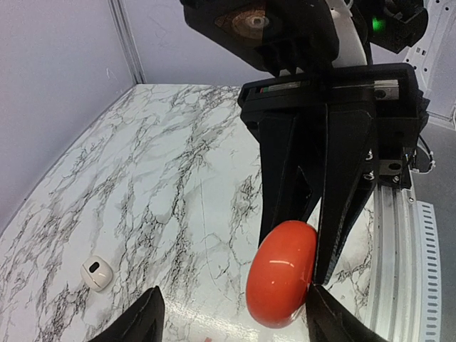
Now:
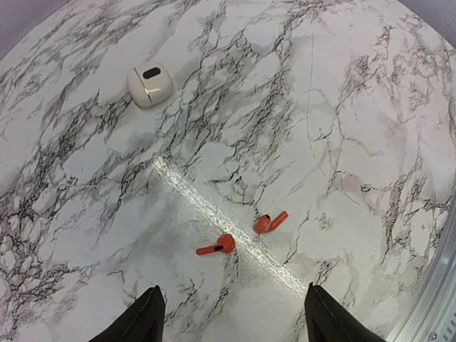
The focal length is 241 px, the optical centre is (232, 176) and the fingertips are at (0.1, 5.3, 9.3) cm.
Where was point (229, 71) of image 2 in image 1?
[145, 246]
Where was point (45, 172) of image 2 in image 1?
out of view
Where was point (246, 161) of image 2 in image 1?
[172, 311]
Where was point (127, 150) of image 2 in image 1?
[97, 323]
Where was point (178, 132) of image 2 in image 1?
[124, 303]
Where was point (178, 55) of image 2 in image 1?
[110, 244]
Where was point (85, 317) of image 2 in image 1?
out of view
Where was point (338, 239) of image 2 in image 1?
out of view
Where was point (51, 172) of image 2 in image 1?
out of view
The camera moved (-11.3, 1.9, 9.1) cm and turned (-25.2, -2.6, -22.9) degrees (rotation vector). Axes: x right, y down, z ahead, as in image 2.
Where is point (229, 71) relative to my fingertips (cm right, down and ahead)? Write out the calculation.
In image 1: (145, 246)
Lens distortion: too large to triangulate
Estimated depth ≈ 25.4 cm
Right of the camera ≈ -0.4 cm
Down from the camera ≈ -11.7 cm
Offset = (right, down, depth) - fingertips = (-0.4, -11.7, 25.4) - (0.1, 5.3, 9.3) = (-0.5, -17.0, 16.1) cm
Between the fingers? no
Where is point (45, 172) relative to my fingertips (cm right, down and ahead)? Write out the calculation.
In image 1: out of view, so can't triangulate
Estimated depth ≈ 21.1 cm
Right of the camera ≈ -20.7 cm
Down from the camera ≈ -0.4 cm
Offset = (right, down, depth) - fingertips = (-20.7, -0.4, 21.1) - (0.1, 5.3, 9.3) = (-20.8, -5.7, 11.8) cm
Between the fingers? no
